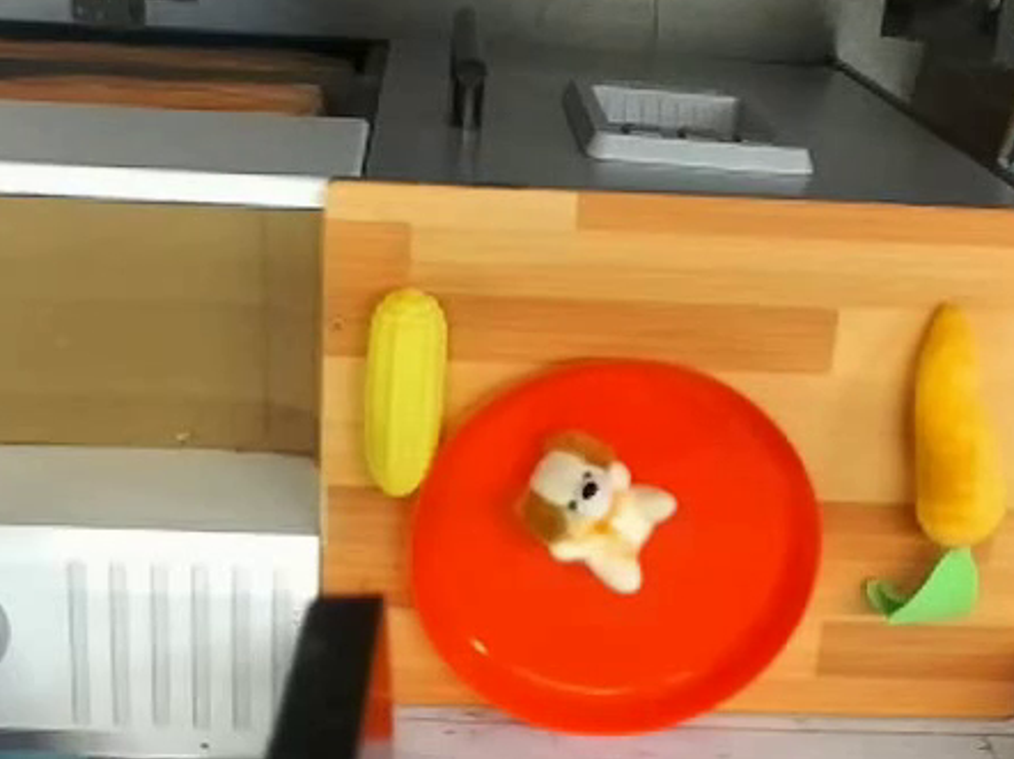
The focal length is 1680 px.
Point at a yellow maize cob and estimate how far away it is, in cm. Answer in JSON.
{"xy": [404, 390], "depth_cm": 67.0}
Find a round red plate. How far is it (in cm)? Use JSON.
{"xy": [682, 647], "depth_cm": 73.8}
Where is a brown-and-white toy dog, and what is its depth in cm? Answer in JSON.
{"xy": [590, 503], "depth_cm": 68.7}
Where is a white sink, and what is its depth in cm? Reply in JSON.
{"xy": [106, 482], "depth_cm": 79.7}
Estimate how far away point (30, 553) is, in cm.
74.3
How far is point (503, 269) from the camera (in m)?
0.708
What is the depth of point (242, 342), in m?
0.823
